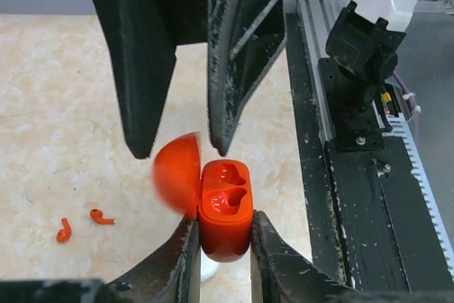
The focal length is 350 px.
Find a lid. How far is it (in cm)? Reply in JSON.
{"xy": [177, 163], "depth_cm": 12.8}
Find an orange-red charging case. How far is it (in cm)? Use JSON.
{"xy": [216, 197], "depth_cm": 13.2}
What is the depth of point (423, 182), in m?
0.471
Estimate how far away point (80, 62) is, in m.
0.609
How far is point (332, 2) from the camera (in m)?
0.712
